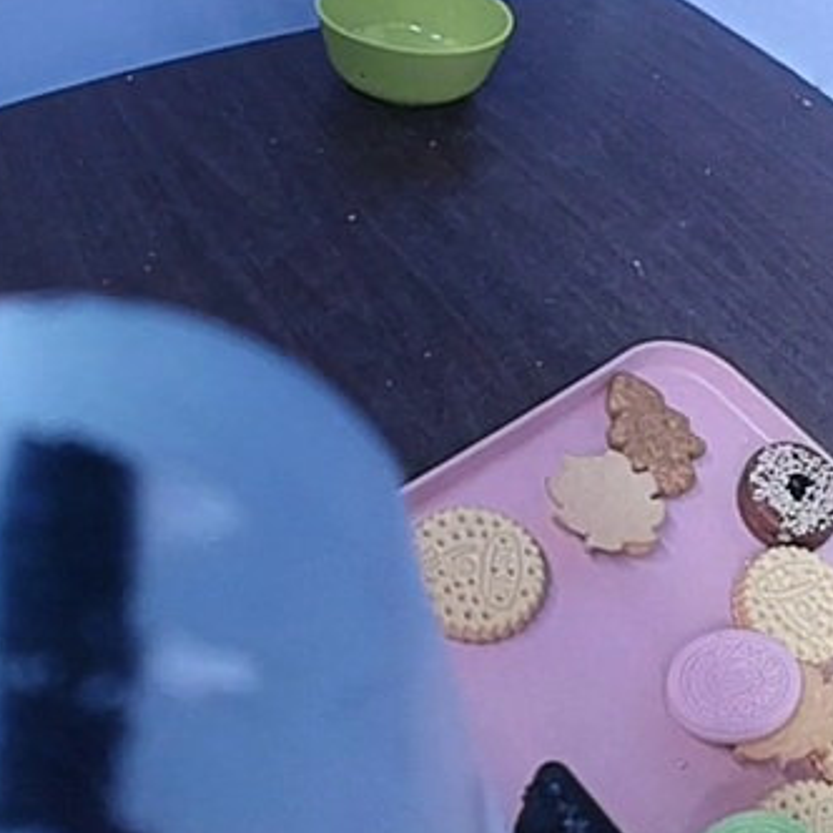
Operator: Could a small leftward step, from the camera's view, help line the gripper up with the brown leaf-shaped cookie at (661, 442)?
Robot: No
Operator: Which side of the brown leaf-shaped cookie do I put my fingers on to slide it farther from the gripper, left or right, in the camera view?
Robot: Left
